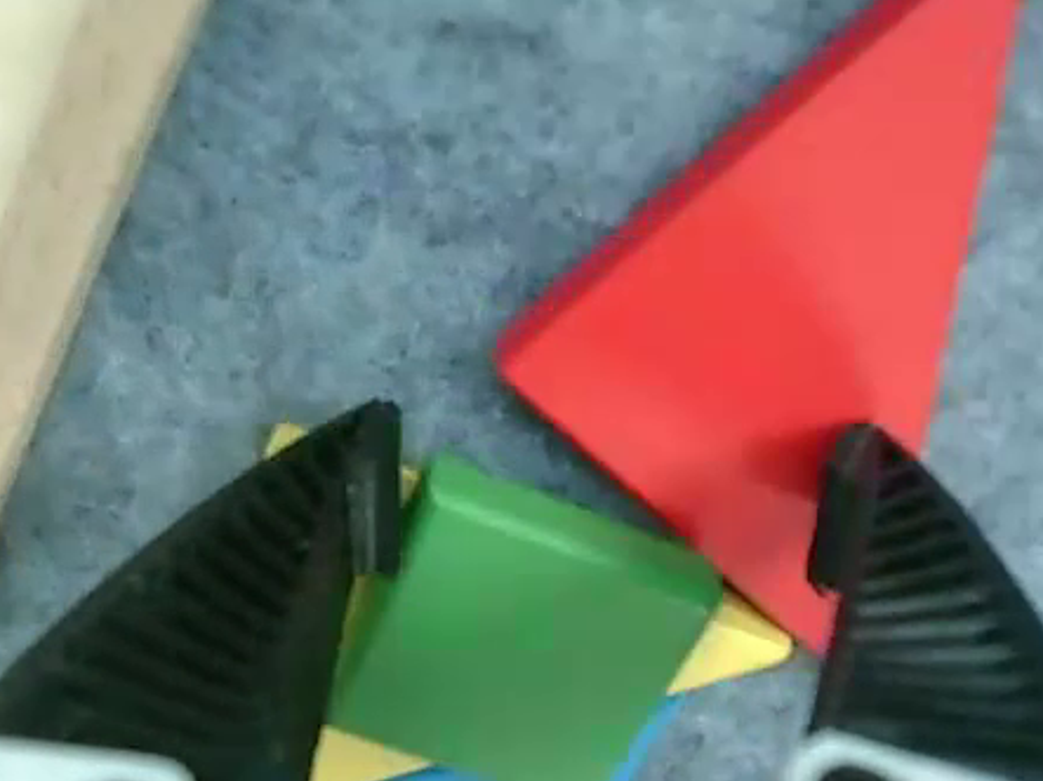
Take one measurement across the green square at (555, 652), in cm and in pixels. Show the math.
Actual span ≈ 3.5 cm
Edges: (375, 584), (663, 694)
Span in the image = √((663 − 375)² + (694 − 584)²) = 308 px
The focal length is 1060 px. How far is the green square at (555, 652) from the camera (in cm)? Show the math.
Distance from the camera = focal length × actual span ÷ span in the image = 1060 × 3.5 ÷ 308 = 12.0 cm
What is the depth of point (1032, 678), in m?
0.082
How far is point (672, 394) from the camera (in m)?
0.113
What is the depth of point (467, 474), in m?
0.117
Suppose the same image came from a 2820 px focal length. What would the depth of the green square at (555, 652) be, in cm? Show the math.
Distance from the camera = focal length × actual span ÷ span in the image = 2820 × 3.5 ÷ 308 = 32.0 cm
